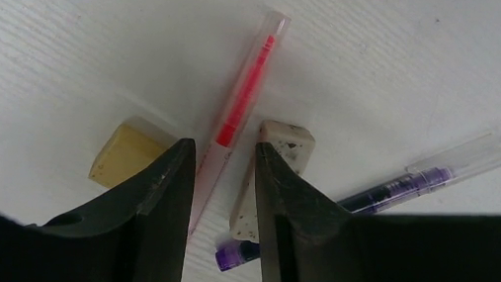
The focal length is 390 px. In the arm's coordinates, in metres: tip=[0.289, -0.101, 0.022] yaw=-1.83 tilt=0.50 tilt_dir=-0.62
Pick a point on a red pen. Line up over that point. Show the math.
Red pen: at (246, 90)
Spot straight below the gripper: (220, 139)
Offset right in the image ≈ 0.010 m
Offset up in the image ≈ 0.020 m
Image right, in the arm's axes = (cos(yaw), sin(yaw)) = (cos(-1.83), sin(-1.83)) = (-0.256, -0.967)
Image up, in the arm's axes = (-sin(yaw), cos(yaw)) = (0.967, -0.256)
Move = offset right * image right + offset up * image up = 0.010 * (-0.256, -0.967) + 0.020 * (0.967, -0.256) = (0.017, -0.015) m
Target = tip + move = (0.289, -0.101) + (0.017, -0.015) = (0.306, -0.116) m
Length of the move = sqrt(0.017^2 + (-0.015)^2) = 0.023 m
Lined up before the move (within 0.02 m)? 0.023 >= 0.02, so no
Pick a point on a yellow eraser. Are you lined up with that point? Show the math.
Yellow eraser: at (129, 151)
Spot straight below the gripper: (220, 139)
Offset right in the image ≈ -0.035 m
Offset up in the image ≈ 0.002 m
Image right, in the arm's axes = (cos(yaw), sin(yaw)) = (cos(-1.83), sin(-1.83)) = (-0.256, -0.967)
Image up, in the arm's axes = (-sin(yaw), cos(yaw)) = (0.967, -0.256)
Move = offset right * image right + offset up * image up = -0.035 * (-0.256, -0.967) + 0.002 * (0.967, -0.256) = (0.011, 0.033) m
Target = tip + move = (0.289, -0.101) + (0.011, 0.033) = (0.300, -0.068) m
Length of the move = sqrt(0.011^2 + 0.033^2) = 0.035 m
Lined up (within 0.02 m)? 0.035 >= 0.02, so no
